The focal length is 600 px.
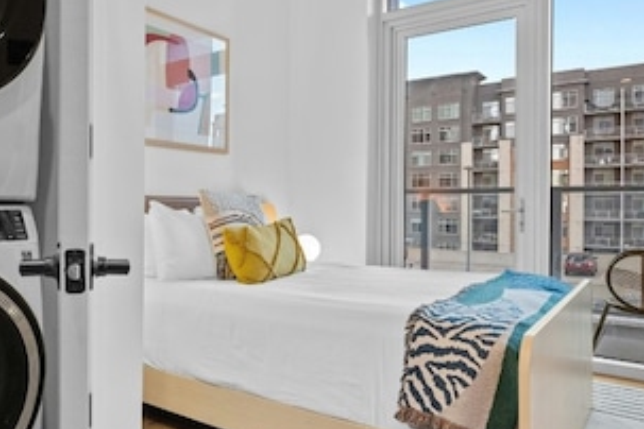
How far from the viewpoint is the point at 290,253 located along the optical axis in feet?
9.95

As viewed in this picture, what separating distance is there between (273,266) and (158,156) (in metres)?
0.94

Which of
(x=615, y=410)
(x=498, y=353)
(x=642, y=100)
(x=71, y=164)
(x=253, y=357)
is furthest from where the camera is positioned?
(x=642, y=100)

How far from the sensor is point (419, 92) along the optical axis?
14.3ft

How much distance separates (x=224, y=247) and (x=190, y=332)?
533 millimetres

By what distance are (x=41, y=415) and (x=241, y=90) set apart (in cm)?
275

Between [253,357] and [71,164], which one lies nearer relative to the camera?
[71,164]

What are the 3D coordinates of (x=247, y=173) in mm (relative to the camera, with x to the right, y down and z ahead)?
(-520, -278, 3955)

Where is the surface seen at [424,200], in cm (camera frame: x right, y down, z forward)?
(67, -10, 441)

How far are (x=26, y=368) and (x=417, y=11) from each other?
3678 millimetres

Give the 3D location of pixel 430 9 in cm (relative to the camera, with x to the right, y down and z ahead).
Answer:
(70, -141, 427)

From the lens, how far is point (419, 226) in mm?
4422

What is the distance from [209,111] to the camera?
140 inches

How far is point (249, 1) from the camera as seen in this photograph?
13.2 ft

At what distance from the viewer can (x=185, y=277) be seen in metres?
2.73

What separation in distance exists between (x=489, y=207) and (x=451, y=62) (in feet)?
3.31

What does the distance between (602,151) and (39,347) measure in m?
3.54

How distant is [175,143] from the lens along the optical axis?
129 inches

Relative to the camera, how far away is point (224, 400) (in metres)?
2.29

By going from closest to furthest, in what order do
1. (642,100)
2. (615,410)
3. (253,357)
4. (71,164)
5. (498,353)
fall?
(71,164) → (498,353) → (253,357) → (615,410) → (642,100)

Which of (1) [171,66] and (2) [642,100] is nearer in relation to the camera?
(1) [171,66]

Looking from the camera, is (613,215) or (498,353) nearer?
(498,353)

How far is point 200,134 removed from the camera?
3.47 m
